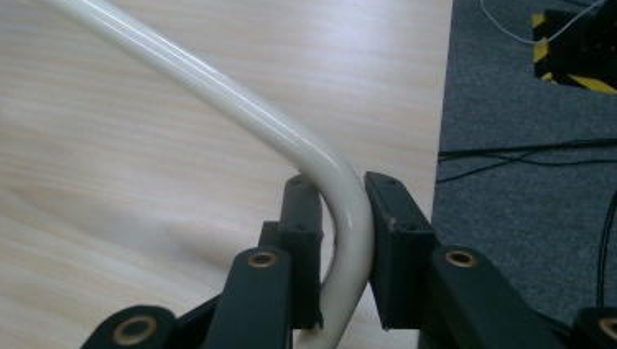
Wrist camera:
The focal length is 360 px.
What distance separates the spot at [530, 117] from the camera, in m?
about 1.038 m
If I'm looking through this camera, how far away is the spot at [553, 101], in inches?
about 42.0 in
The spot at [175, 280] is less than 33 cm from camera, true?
yep
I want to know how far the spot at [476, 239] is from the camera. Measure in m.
about 0.862 m
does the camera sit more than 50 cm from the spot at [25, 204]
nope
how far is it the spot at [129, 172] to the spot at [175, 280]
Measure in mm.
about 72 mm
